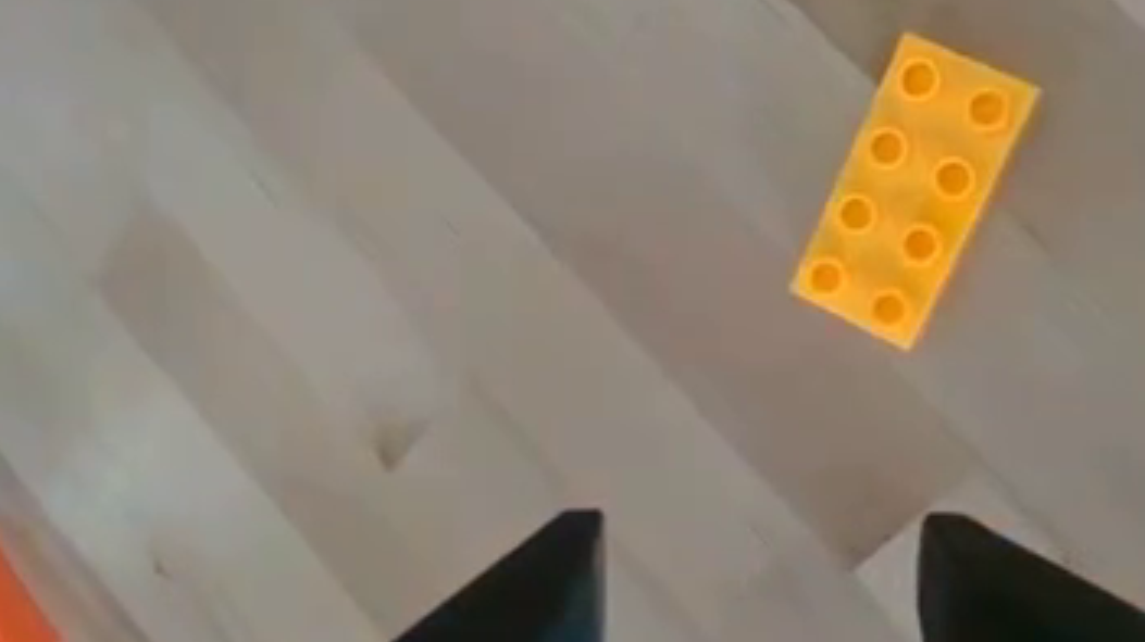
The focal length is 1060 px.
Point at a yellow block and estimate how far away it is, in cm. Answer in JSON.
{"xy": [947, 118], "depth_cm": 23.6}
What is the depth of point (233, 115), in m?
0.34
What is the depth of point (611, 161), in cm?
28.8
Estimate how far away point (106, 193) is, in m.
0.36
